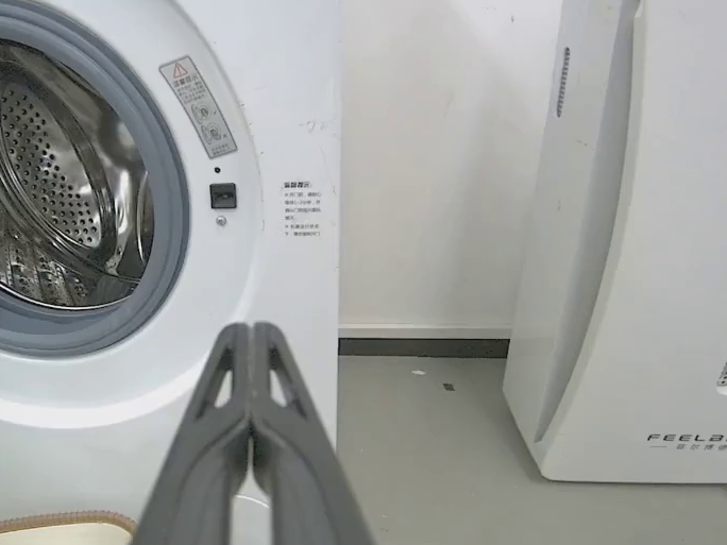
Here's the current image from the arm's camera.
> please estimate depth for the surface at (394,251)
39.7 inches
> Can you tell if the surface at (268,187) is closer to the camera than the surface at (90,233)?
yes
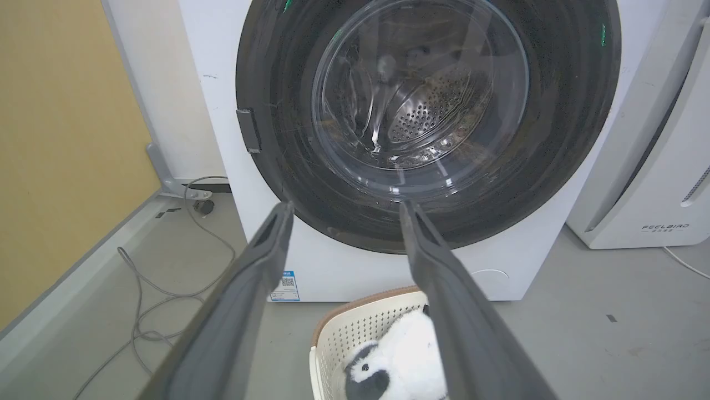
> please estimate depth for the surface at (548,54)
13.0 inches
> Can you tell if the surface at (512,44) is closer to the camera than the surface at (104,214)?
yes
